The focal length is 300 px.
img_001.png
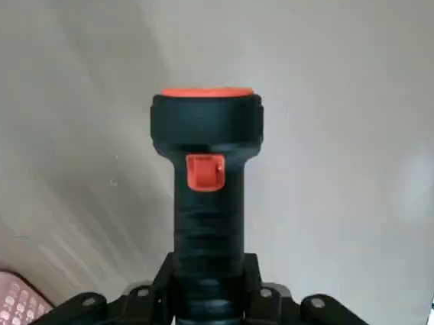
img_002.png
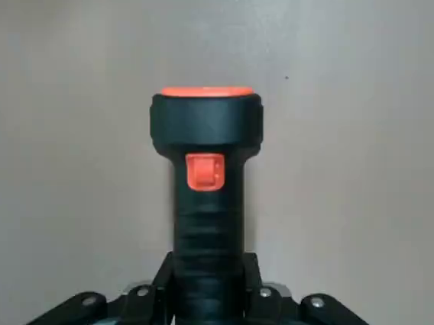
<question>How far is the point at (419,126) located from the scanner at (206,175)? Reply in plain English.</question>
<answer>The real-world distance between the point at (419,126) and the scanner at (206,175) is approximately 21.3 centimetres.</answer>
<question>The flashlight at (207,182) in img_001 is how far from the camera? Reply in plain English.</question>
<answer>The range from the camera to the flashlight at (207,182) in img_001 is 11.3 centimetres.</answer>
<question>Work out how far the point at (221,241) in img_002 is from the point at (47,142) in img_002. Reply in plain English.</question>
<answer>Going straight from the point at (221,241) in img_002 to the point at (47,142) in img_002 covers 19.9 centimetres.</answer>
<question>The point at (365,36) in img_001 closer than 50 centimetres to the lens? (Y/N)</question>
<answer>Y</answer>
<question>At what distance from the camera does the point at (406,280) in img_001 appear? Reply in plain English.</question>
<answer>From the look of it, the point at (406,280) in img_001 is 59.0 centimetres from the camera.</answer>
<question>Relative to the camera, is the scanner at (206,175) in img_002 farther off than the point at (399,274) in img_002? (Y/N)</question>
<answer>N</answer>
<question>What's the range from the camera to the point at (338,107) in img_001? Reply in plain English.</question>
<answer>The point at (338,107) in img_001 is at a depth of 36.7 centimetres.</answer>
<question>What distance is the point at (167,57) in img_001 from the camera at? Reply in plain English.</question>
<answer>Seen from the camera, the point at (167,57) in img_001 lies at a depth of 31.9 centimetres.</answer>
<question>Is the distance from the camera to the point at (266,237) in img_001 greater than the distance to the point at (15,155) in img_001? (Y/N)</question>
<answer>Y</answer>
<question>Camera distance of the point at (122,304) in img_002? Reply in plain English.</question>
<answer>The z-distance from the camera to the point at (122,304) in img_002 is 10.9 centimetres.</answer>
